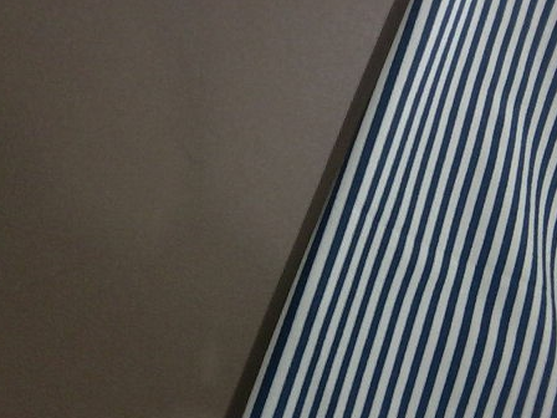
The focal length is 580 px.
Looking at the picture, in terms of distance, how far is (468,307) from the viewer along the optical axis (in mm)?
204

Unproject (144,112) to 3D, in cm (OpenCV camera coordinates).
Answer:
(-4.0, -2.9, 17.2)

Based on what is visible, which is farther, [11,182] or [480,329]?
[480,329]

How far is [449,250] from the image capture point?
203 millimetres

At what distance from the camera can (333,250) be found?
18.9cm

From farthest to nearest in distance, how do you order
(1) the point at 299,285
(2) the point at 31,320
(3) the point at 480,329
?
(3) the point at 480,329 > (1) the point at 299,285 > (2) the point at 31,320

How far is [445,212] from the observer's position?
20.5cm

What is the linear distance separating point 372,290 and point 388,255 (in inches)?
0.52

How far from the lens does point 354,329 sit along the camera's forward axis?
19.0 centimetres

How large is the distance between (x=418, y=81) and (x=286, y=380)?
111 mm

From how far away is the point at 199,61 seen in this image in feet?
0.59

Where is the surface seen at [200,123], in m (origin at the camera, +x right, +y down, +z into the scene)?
(-0.024, -0.026, 0.177)

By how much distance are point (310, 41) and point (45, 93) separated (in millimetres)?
85

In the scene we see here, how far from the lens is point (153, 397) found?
0.17 m

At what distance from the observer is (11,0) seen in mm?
161

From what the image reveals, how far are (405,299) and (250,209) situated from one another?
0.06 metres

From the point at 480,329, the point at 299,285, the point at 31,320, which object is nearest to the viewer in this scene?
the point at 31,320

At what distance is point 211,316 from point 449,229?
8.9cm

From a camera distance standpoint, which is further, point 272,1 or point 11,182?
point 272,1

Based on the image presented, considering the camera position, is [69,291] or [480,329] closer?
[69,291]

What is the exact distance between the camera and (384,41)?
20.1cm

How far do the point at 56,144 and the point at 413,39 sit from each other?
0.13 metres

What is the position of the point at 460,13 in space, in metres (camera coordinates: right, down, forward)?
(0.067, -0.072, 0.213)
